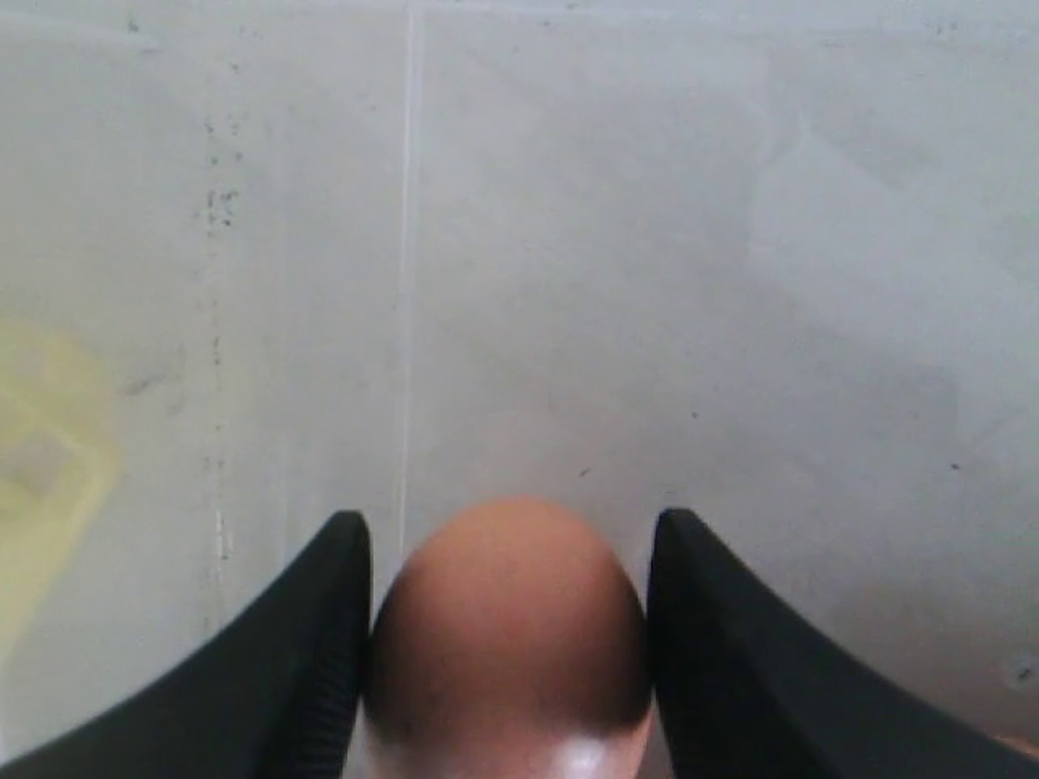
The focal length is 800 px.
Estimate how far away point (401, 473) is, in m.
0.156
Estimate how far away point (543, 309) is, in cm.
14.4
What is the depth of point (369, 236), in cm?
14.7
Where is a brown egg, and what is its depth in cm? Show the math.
Location: (507, 669)
Edges: (372, 638), (645, 638)
Size in pixels = 645 - 372 = 273 px
Physical size ≈ 3.7 cm
Depth = focal length * physical size / size in pixels = 800 * 3.7 / 273 = 10.8 cm
